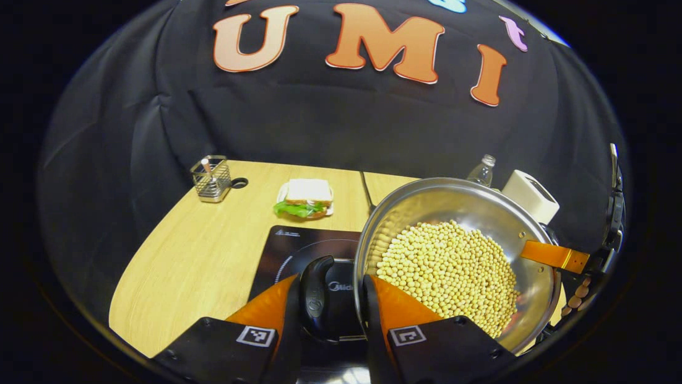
Question: Looking at this photo, is the surface at 484,237 or the surface at 400,134 farther from where the picture was taken?
Answer: The surface at 400,134

Question: Say the depth of the surface at 164,199. I need it in millimetres.
Answer: 540 mm

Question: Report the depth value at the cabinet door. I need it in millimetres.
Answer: Not in frame

Question: Locate the cooktop and estimate the distance from the camera (millimetres).
Answer: 281,253, 299 mm

